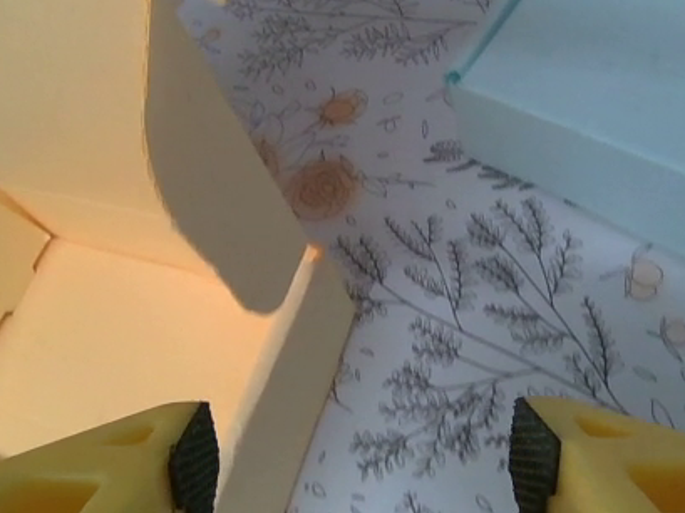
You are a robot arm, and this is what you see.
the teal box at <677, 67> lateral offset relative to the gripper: Right by 93 millimetres.
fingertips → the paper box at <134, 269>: 192 millimetres.
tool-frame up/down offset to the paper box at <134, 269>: Down by 71 millimetres.
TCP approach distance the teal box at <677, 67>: 116 millimetres.
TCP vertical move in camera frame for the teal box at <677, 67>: Up.
